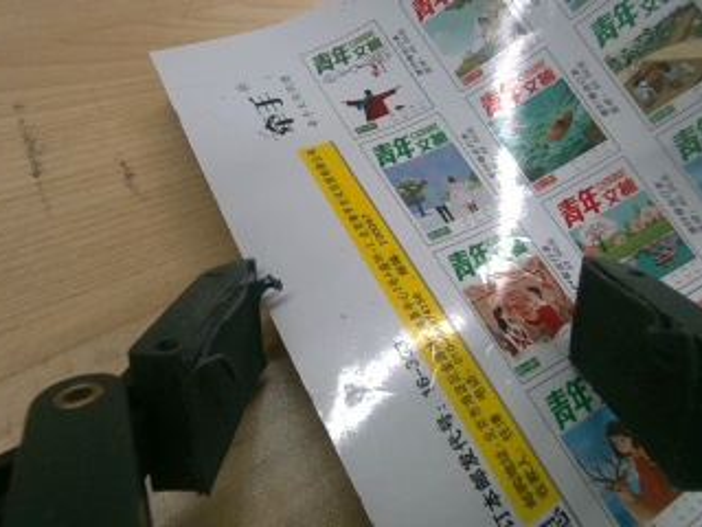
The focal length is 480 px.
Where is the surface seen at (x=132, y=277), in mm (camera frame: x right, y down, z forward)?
(-54, 4, 119)

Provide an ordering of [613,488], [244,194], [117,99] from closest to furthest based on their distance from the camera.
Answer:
[613,488] < [244,194] < [117,99]

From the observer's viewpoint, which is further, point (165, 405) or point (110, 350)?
point (110, 350)

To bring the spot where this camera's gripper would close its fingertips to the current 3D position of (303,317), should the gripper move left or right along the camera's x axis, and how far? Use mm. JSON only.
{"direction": "left", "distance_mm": 23}

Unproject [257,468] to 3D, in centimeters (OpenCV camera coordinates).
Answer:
(-2.0, 4.3, 10.1)

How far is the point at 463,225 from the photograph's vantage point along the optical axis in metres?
0.12

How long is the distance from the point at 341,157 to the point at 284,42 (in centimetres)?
4.4

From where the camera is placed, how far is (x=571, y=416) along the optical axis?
3.63 inches

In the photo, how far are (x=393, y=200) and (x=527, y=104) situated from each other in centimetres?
5.2

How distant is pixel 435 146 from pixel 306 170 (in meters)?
0.04

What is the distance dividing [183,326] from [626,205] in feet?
0.38

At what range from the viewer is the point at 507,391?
0.346 ft

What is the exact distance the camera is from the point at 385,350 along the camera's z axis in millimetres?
104

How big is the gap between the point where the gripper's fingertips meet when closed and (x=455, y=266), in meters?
0.01

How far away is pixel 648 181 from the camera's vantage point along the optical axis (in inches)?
4.98

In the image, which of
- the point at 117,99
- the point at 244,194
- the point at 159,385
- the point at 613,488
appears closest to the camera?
the point at 159,385

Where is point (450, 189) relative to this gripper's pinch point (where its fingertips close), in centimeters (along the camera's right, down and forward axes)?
(1.3, -2.7, 1.5)

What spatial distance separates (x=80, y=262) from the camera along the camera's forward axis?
0.391ft

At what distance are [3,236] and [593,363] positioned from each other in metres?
0.14

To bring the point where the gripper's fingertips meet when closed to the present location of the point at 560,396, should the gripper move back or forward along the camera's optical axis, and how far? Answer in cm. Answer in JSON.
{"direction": "back", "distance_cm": 2.1}

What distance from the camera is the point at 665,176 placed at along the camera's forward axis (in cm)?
12.6

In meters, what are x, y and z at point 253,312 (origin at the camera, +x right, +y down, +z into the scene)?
(-0.018, 0.009, 0.087)

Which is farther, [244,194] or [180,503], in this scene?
[244,194]

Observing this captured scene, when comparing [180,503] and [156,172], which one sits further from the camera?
[156,172]

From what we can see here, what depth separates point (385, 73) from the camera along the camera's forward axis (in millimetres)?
142

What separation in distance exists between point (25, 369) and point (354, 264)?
7.6 centimetres

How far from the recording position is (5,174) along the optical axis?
129 mm
